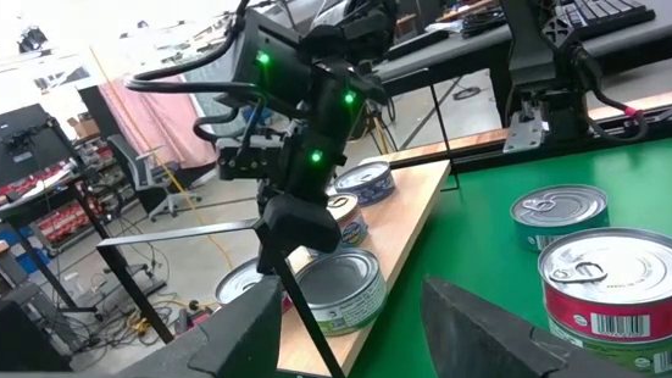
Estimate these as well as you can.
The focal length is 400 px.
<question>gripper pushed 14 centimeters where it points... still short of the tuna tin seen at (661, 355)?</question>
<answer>No.</answer>
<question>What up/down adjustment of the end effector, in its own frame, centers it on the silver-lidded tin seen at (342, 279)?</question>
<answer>Down 10.9 centimeters.</answer>
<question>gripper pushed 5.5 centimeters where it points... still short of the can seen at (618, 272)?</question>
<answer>Yes.</answer>
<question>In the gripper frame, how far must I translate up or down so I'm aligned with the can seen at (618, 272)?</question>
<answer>Down 6.2 centimeters.</answer>
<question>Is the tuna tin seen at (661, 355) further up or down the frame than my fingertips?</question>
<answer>Down.</answer>
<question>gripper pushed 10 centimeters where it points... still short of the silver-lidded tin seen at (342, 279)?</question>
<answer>Yes.</answer>
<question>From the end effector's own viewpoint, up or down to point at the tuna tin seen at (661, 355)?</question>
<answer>Down.</answer>
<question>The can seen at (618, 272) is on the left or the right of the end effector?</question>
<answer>Right.</answer>
